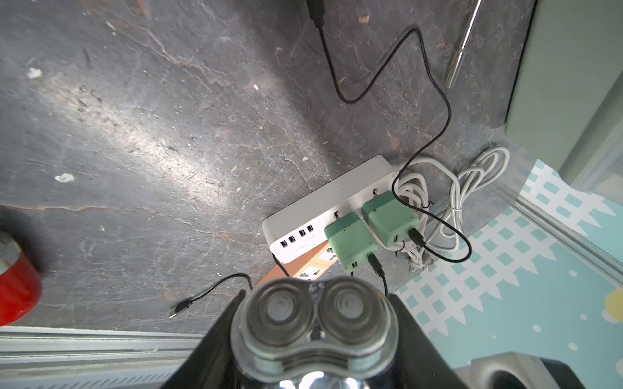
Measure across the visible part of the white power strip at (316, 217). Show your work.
True size ≈ 15.3 cm
Edge pixels: (269, 245), (397, 172)
Size in the image = √((397 - 269)² + (245 - 172)²) = 147 px
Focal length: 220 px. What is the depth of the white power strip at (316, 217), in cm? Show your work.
Distance = focal length × true size / size in the image = 220 × 15.3 / 147 = 22.9 cm
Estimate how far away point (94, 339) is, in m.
0.235
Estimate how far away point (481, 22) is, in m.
0.202
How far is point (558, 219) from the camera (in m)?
0.629
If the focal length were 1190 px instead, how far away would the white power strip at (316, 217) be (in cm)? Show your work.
Distance = focal length × true size / size in the image = 1190 × 15.3 / 147 = 123.9 cm
